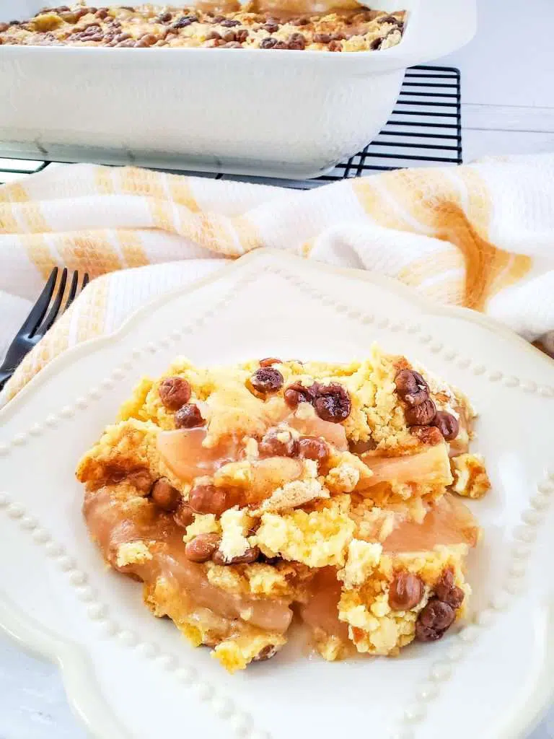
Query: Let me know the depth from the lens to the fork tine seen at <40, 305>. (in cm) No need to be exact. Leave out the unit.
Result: 47
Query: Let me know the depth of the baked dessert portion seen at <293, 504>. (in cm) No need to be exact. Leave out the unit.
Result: 34
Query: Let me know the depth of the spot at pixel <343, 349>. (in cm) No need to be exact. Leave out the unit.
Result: 43
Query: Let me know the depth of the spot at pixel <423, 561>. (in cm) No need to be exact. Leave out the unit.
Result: 33
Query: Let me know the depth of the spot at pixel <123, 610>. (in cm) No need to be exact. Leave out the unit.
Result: 34
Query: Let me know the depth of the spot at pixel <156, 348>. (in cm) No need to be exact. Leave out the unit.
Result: 43
